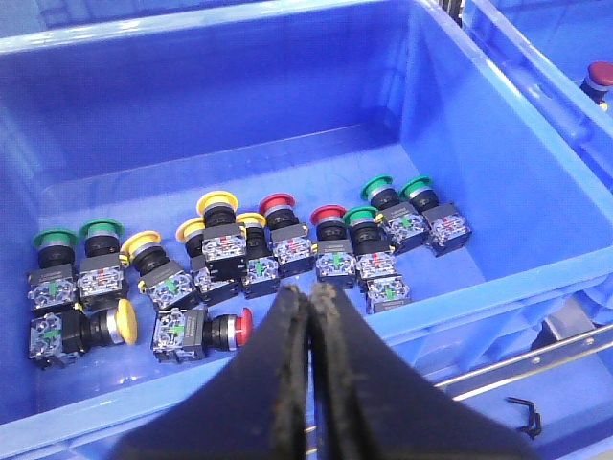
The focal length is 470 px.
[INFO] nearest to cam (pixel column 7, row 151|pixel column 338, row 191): Pixel column 7, row 151.
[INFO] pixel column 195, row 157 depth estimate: 52.8 cm.
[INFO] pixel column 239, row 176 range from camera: 51.8 cm.
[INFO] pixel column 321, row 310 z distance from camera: 9.8 cm.
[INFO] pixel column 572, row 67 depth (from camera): 56.9 cm.
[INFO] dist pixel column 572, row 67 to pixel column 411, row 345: 45.6 cm.
